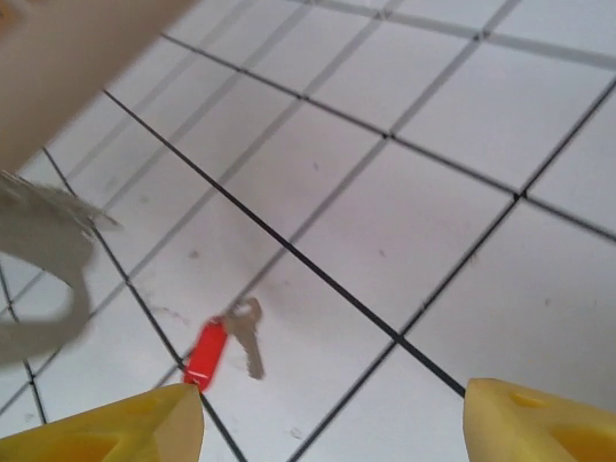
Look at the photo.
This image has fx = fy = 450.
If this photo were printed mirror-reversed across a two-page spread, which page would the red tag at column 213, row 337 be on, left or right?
right

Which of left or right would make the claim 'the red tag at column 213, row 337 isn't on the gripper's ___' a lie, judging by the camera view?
left

